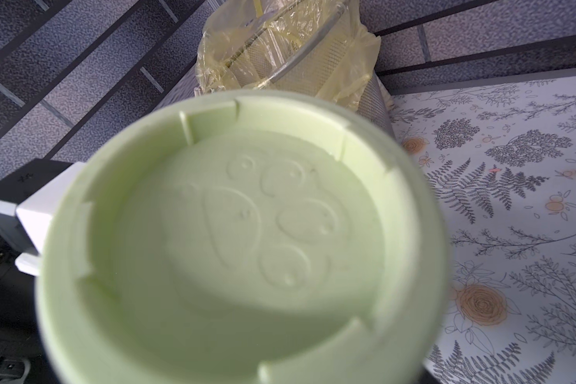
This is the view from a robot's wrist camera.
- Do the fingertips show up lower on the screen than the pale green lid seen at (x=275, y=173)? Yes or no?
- yes
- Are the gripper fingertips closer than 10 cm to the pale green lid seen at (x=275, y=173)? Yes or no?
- yes
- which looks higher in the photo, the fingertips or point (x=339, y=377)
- the fingertips
